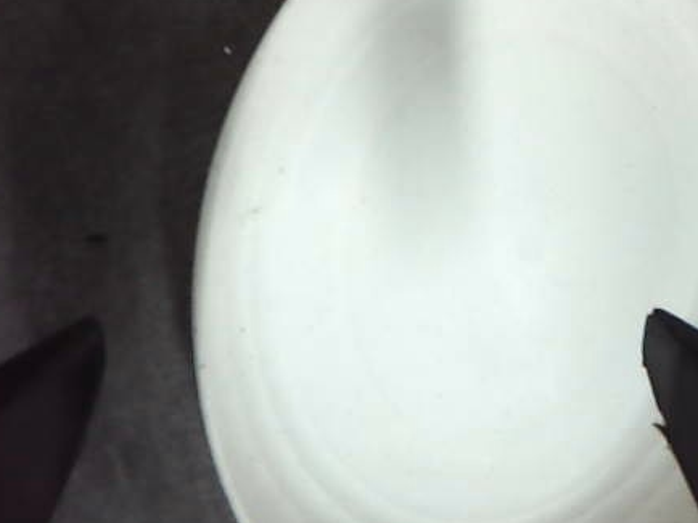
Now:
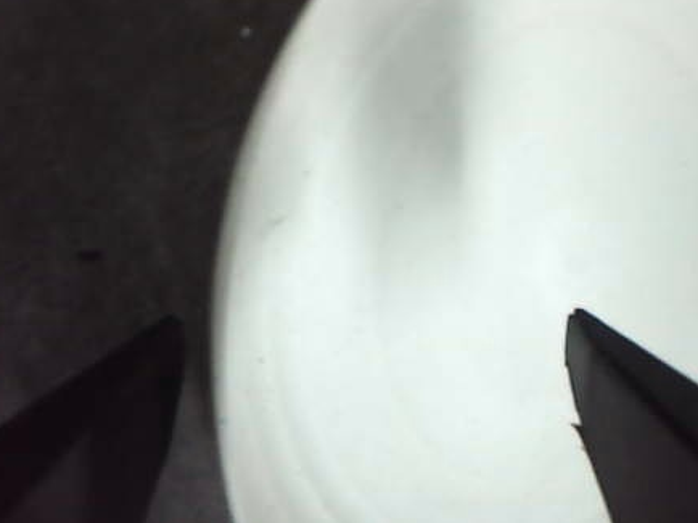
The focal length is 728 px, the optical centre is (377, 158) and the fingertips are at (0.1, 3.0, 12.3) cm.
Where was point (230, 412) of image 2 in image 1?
[214, 377]
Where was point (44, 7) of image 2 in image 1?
[59, 32]
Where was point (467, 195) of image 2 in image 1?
[432, 190]
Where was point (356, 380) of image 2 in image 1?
[327, 353]
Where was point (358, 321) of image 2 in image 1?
[329, 300]
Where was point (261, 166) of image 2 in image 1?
[240, 162]
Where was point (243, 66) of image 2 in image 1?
[225, 79]
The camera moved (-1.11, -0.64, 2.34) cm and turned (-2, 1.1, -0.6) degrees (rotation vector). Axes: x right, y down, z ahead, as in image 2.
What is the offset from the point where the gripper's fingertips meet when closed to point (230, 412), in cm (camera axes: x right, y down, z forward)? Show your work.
Match in image 1: (214, 377)
Lens distortion: small
Without the rotation = (214, 377) rotated by (2, -1.1, 0.6) degrees = (199, 349)
Disparity in y = 349 - 412 = -63 px
Pixels from centre = 349 - 158 = 191 px
Depth = (focal length · move down - pixels from centre · move ahead) / disparity = (728 · (-0.64) - 191 · 2.34) / (-63) = (-465.92 - 446.94) / (-63) = -912.86 / (-63) = 14.5 cm
Right of the camera = (x - centre x) · depth / focal length = (230 - 377) · 14.5 / 728 = -2.9 cm
Down from the camera = (y - centre y) · depth / focal length = (412 - 158) · 14.5 / 728 = 5.1 cm
From the fingertips = (right, down, depth) - fingertips = (-2.9, 5.1, 14.5) - (0.1, 3.0, 12.3) = (-3.0, 2.1, 2.2) cm
Would closing now pinch that exact spot? no
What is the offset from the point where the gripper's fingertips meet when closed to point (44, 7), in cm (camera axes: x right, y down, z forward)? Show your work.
Match in image 1: (59, 32)
Lens distortion: small
Without the rotation = (59, 32) rotated by (2, -1.1, 0.6) degrees = (41, 1)
Disparity in y = 1 - 7 = -6 px, too small to triangulate
Depth ≈ 11.9 cm
Right of the camera = (x - centre x) · depth / focal length = (44 - 377) · 11.9 / 728 = -5.4 cm
Down from the camera = (y - centre y) · depth / focal length = (7 - 158) · 11.9 / 728 = -2.5 cm
From the fingertips = (right, down, depth) - fingertips = (-5.4, -2.5, 11.9) - (0.1, 3.0, 12.3) = (-5.5, -5.5, -0.4) cm
Would closing now pinch that exact spot? no
